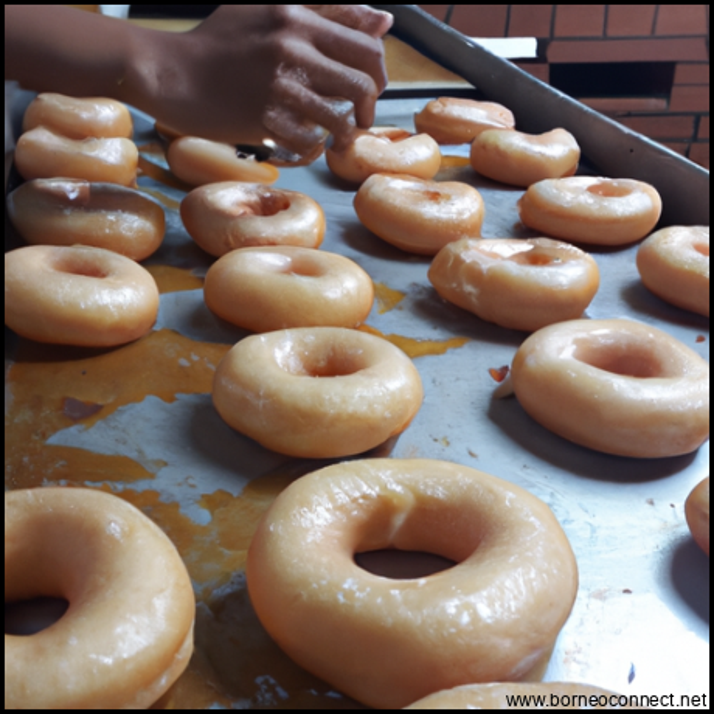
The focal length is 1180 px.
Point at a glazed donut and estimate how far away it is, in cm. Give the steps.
Location: (412, 612)
Endpoints: (247, 568), (576, 587)
Apparent size = sqrt((576 - 247)^2 + (587 - 568)^2) = 330 px
Physical size: about 8.8 cm
Depth = focal length * physical size / apparent size = 1180 * 8.8 / 330 = 31.5 cm
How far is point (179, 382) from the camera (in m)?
0.418
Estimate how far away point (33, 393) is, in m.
0.403
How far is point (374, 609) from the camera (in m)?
0.307
